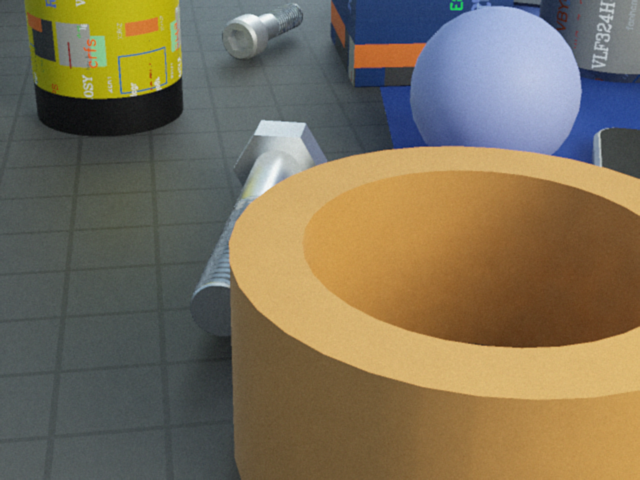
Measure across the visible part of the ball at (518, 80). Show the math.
True size ~ 5.4 cm
Edges: (413, 72), (580, 85)
Apparent size = sqrt((580 - 413)**2 + (85 - 72)**2) = 168 px
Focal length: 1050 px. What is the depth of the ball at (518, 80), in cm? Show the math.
Distance from the camera = focal length * true size / apparent size = 1050 * 5.4 / 168 = 33.8 cm
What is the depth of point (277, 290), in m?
0.20
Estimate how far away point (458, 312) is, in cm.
26.5
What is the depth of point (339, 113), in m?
0.42
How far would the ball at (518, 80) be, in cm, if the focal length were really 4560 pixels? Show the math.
Distance from the camera = focal length * true size / apparent size = 4560 * 5.4 / 168 = 146.6 cm
